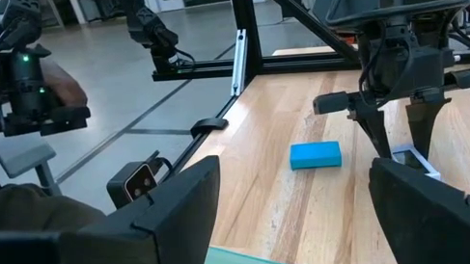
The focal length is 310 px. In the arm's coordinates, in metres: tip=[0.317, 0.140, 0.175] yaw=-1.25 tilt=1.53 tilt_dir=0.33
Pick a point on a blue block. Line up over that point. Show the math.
Blue block: at (312, 155)
Spot straight below the gripper: below the image
Error right in the image ~ 0.021 m
Error up in the image ~ 0.238 m
Image right, in the arm's axes = (cos(yaw), sin(yaw)) = (cos(-1.25), sin(-1.25)) = (0.315, -0.949)
Image up, in the arm's axes = (-sin(yaw), cos(yaw)) = (0.949, 0.315)
Move = error right * image right + error up * image up = 0.021 * (0.315, -0.949) + 0.238 * (0.949, 0.315) = (0.232, 0.055) m
Goal = tip + move = (0.317, 0.140) + (0.232, 0.055) = (0.549, 0.195) m
Distance to move = sqrt(0.232**2 + 0.055**2) = 0.238 m
Lined up before moving (within 0.02 m)? 0.238 >= 0.02, so no
